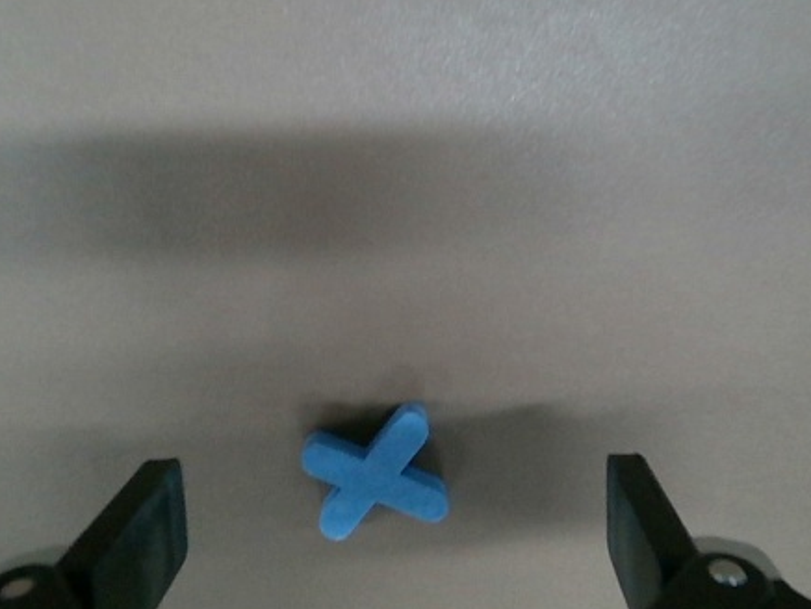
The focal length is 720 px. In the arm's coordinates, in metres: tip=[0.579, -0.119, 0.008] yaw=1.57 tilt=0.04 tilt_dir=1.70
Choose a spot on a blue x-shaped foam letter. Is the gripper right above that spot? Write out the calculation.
Blue x-shaped foam letter: at (373, 472)
Spot straight below the gripper: (396, 448)
Error right in the image ≈ -0.006 m
Error up in the image ≈ -0.006 m
Image right, in the arm's axes = (cos(yaw), sin(yaw)) = (cos(1.57), sin(1.57)) = (0.001, 1.000)
Image up, in the arm's axes = (-sin(yaw), cos(yaw)) = (-1.000, 0.001)
Move = error right × image right + error up × image up = -0.006 × (0.001, 1.000) + (-0.006) × (-1.000, 0.001) = (0.006, -0.006) m
Target = tip + move = (0.579, -0.119) + (0.006, -0.006) = (0.585, -0.125) m
Length of the move = √(0.006² + (-0.006)²) = 0.008 m
Lined up (within 0.02 m)? 0.008 < 0.02, so yes
